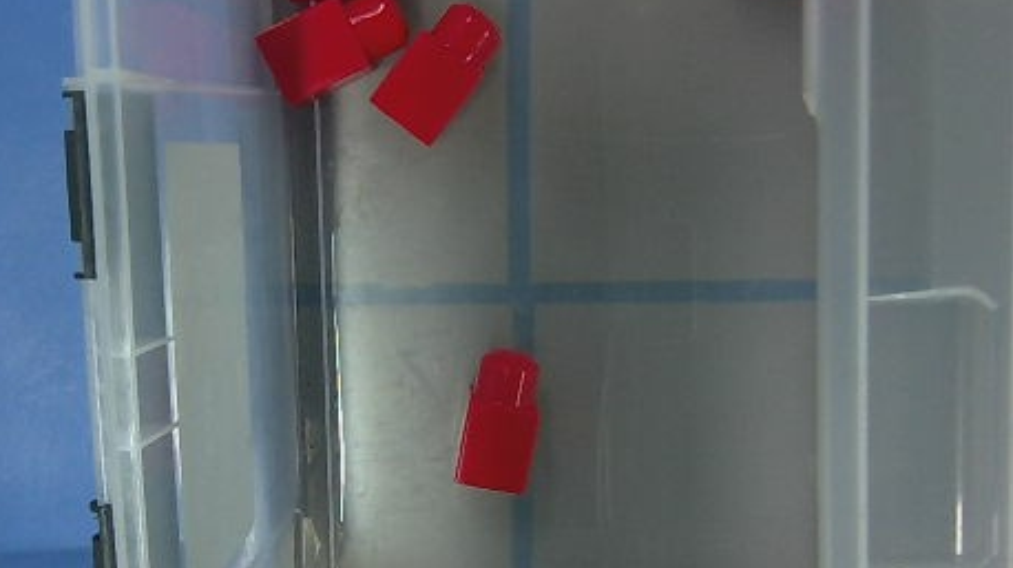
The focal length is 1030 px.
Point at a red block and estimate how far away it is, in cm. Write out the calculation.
Location: (432, 80)
Opposite edges: (399, 121), (485, 15)
Size in the image = √((485 - 399)² + (121 - 15)²) = 136 px
Physical size ≈ 5.6 cm
Depth = focal length × physical size / size in the image = 1030 × 5.6 / 136 = 42.4 cm
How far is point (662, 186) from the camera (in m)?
0.453
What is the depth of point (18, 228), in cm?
45.3
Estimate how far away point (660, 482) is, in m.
0.473
